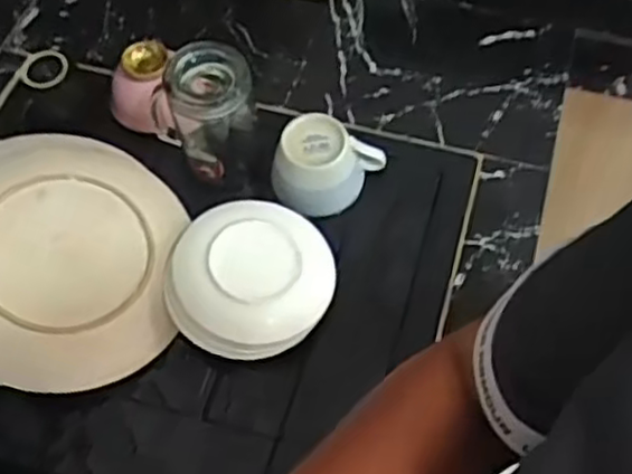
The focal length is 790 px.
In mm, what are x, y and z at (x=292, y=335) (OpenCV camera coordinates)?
(-19, 82, 659)

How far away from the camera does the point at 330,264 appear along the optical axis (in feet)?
2.255

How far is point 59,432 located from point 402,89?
0.468 metres

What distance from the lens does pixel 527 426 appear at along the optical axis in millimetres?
378

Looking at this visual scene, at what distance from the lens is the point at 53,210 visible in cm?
68.8

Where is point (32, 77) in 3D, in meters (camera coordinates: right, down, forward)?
(-0.272, -0.153, 0.765)

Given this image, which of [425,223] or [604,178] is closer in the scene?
[425,223]

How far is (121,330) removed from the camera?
0.672m

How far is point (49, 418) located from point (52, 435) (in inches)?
0.55

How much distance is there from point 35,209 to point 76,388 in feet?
0.512

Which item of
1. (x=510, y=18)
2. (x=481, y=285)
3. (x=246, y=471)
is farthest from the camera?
(x=510, y=18)

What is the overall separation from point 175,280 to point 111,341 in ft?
0.240

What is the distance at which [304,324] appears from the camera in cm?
66.0

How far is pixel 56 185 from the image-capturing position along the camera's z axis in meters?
0.701

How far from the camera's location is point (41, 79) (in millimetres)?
767

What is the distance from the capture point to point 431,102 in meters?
0.816

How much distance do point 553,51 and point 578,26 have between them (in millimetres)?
42

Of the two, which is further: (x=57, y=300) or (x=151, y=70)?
(x=151, y=70)

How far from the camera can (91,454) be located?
650 mm

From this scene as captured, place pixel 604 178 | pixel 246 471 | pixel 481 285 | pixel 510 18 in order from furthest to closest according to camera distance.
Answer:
pixel 604 178 > pixel 510 18 > pixel 481 285 > pixel 246 471

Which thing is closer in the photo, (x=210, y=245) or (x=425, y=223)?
(x=210, y=245)

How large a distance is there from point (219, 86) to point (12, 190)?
20.1 centimetres

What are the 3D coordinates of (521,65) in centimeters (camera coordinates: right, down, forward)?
(24.3, -20.3, 92.1)
